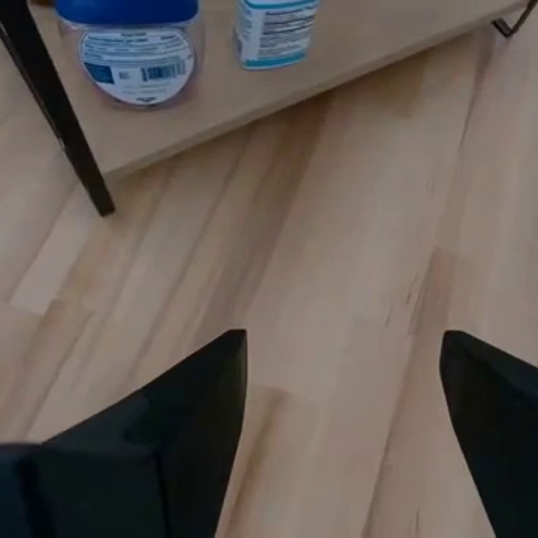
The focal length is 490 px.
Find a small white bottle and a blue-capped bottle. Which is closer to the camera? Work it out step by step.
Small white bottle: pixel (266, 23), depth ≈ 29.6 cm
Blue-capped bottle: pixel (133, 39), depth ≈ 25.1 cm
Depths: 25.1 < 29.6
Closer to the camera: blue-capped bottle
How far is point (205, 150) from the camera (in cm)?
35.6
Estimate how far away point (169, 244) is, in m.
0.328
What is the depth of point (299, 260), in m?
0.341
